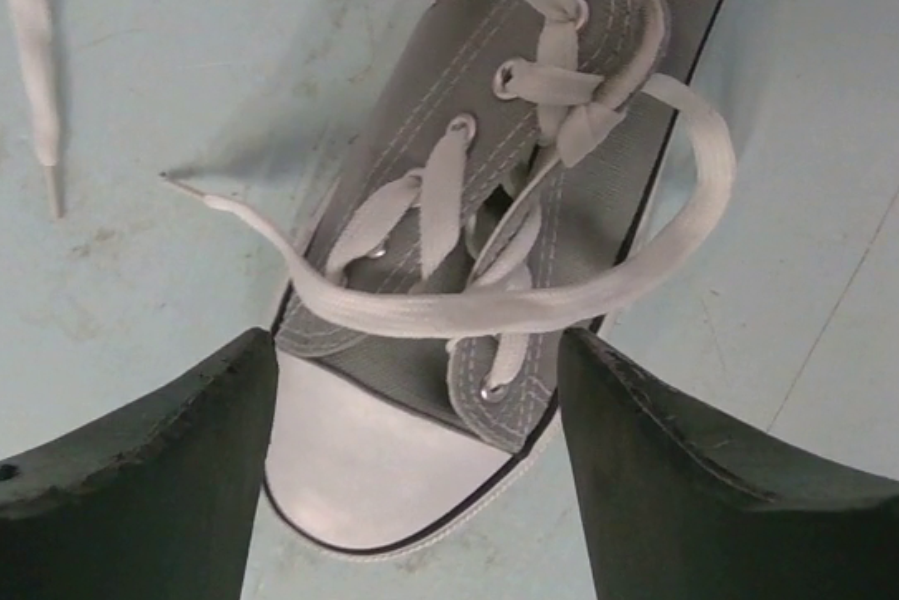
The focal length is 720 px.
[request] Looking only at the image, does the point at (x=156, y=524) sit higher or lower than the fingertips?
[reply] lower
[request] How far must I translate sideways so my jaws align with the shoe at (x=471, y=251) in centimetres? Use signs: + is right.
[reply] +1.3
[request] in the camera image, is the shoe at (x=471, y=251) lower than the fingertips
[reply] no
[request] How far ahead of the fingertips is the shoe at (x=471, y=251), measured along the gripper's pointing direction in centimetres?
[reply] 2.4
